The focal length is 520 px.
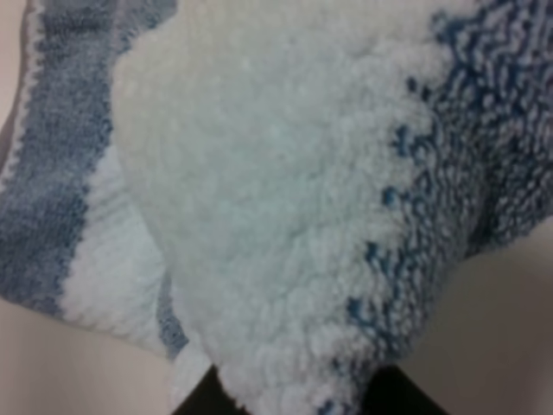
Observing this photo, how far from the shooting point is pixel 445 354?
0.236m

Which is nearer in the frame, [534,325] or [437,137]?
[437,137]

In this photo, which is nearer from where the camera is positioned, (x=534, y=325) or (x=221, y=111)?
(x=221, y=111)

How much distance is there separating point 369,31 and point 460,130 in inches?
0.91

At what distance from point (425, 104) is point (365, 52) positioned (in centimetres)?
1.3

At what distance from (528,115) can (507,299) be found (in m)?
0.171

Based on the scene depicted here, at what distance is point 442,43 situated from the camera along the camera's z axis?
8.8 centimetres

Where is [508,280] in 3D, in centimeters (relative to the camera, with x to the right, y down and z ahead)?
(10.5, 3.3, 24.3)

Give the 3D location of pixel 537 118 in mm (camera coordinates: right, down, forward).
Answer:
(46, -16, 94)

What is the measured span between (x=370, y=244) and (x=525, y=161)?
3.7cm

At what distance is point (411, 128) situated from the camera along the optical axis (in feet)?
0.289

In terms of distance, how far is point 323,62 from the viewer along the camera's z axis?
90mm

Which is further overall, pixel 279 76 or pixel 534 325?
pixel 534 325

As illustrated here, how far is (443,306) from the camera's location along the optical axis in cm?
23.9

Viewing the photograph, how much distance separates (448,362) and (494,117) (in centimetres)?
17.0

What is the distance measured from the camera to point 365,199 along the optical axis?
85mm

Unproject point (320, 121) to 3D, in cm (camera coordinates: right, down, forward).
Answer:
(0.7, -1.5, 8.9)

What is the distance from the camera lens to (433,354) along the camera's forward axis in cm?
23.7

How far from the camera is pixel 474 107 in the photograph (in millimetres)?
92

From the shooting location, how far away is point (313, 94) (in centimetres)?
8.9

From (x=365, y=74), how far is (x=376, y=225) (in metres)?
0.026
